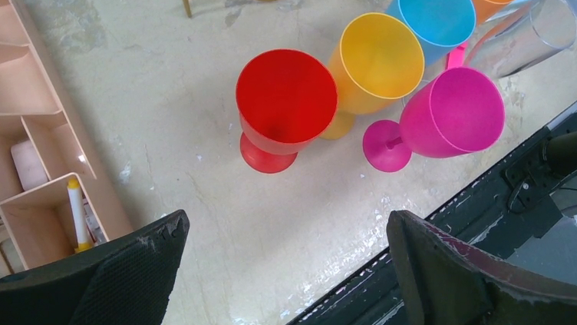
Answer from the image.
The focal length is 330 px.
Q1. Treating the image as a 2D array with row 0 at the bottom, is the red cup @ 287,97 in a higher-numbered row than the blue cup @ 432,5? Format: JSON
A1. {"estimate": "no"}

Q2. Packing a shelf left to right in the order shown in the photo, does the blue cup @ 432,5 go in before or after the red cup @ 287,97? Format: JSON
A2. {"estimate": "after"}

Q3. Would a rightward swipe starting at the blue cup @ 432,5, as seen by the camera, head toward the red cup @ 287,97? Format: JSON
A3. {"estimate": "no"}

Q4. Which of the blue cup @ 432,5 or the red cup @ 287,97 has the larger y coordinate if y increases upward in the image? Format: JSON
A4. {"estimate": "the blue cup"}

